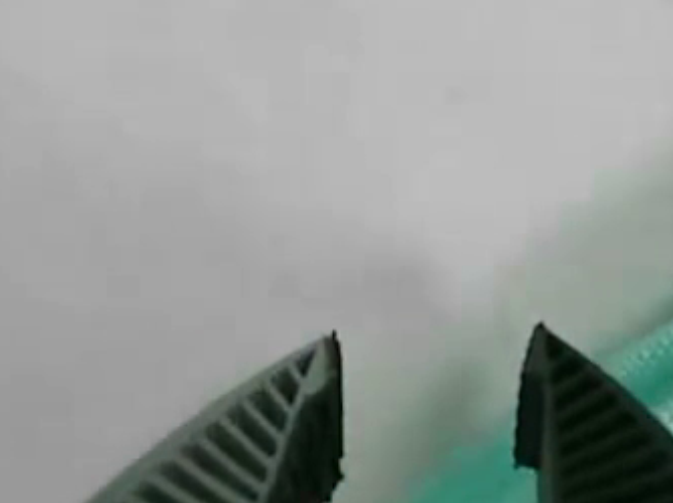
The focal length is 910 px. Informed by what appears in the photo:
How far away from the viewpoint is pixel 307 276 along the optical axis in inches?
6.08

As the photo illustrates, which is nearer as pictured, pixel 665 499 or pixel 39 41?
pixel 665 499

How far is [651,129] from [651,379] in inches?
1.56

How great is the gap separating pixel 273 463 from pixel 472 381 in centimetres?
6.1

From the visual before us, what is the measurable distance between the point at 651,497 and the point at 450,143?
0.227 ft

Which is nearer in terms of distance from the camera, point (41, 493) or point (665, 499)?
point (665, 499)

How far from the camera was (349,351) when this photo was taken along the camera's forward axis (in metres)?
0.157

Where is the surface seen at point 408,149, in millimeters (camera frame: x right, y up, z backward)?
(12, 17, -148)

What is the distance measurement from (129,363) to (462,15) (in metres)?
0.082

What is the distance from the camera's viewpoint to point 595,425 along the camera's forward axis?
0.107 m

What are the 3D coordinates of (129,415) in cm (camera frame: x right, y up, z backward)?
(-3.6, -2.8, -16.3)

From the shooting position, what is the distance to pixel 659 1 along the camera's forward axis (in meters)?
0.138

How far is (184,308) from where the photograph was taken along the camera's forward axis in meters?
0.158

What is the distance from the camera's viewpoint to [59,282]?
0.522 feet

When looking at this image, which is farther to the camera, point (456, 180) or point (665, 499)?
point (456, 180)

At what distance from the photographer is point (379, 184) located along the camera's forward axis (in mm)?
150

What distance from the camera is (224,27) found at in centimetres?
14.6

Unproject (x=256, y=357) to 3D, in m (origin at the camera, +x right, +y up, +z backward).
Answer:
(-0.014, -0.018, -0.159)

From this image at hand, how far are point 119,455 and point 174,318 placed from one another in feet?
0.090

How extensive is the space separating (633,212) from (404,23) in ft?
0.159

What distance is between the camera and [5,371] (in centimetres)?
16.4
